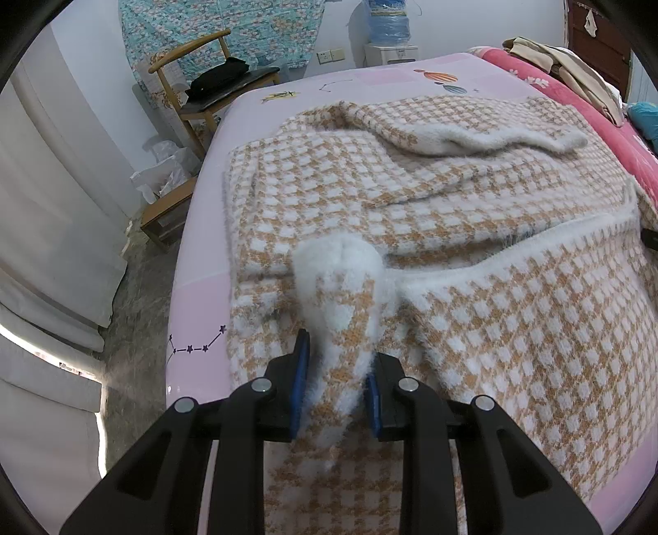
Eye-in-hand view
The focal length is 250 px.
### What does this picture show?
A fuzzy tan and white checked garment lies on a bed with a pale pink sheet, with black gripper jaws in front of it and a wooden chair and a water bottle in the background.

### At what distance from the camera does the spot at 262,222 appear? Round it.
14 centimeters.

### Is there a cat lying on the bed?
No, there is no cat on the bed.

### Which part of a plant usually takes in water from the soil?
The roots

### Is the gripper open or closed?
The gripper is open, with a gap between its jaws.

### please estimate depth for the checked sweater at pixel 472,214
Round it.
12 centimeters, roughly.

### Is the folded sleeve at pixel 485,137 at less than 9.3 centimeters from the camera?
No

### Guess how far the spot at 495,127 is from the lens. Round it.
About 14 centimeters from the camera.

